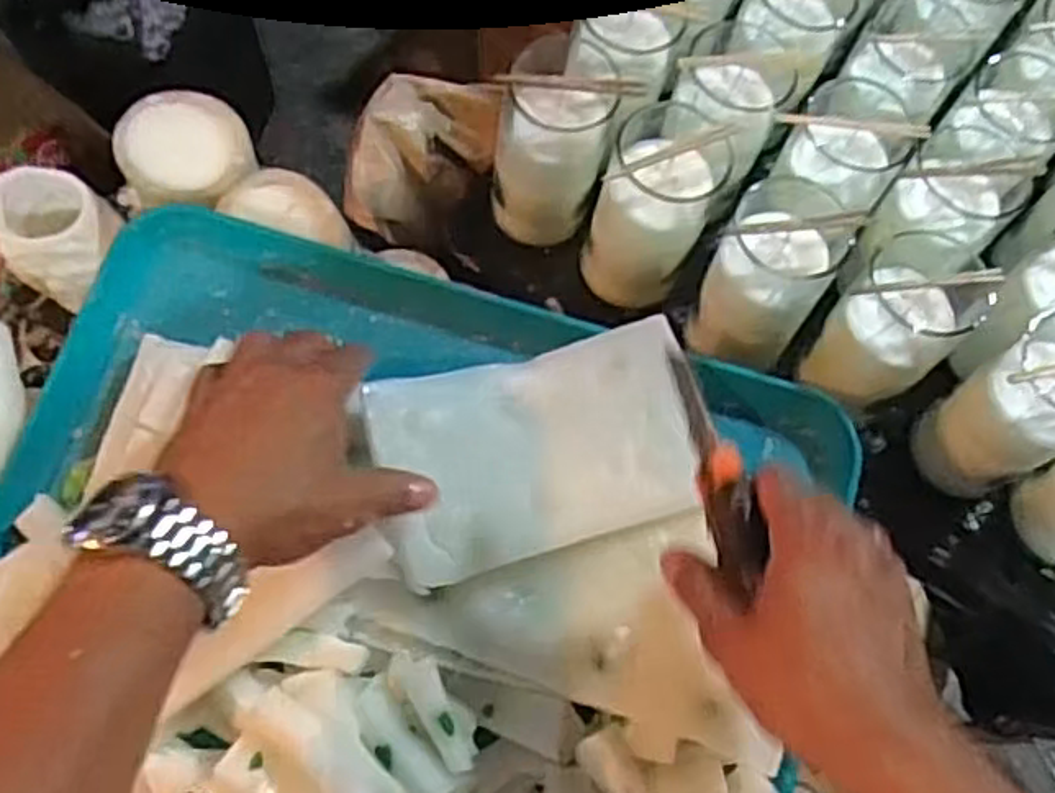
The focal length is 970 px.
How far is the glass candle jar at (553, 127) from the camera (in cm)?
64.2
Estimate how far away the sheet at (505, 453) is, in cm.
52.5
